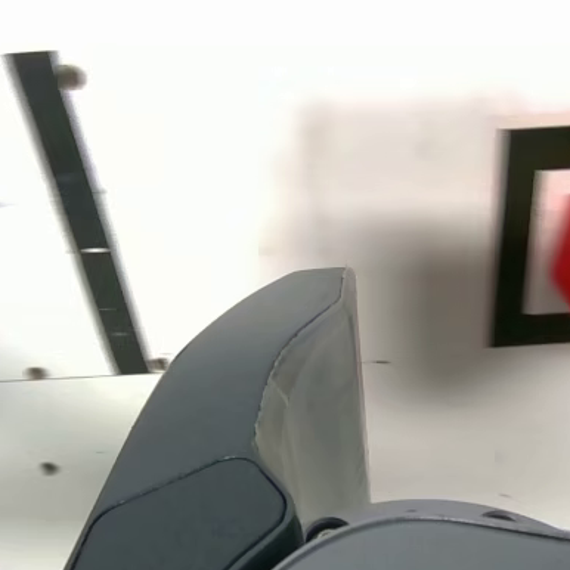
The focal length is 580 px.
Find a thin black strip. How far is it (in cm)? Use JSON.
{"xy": [33, 68], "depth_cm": 21.8}
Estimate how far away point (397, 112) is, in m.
0.23
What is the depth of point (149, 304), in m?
0.27
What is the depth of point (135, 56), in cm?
21.7
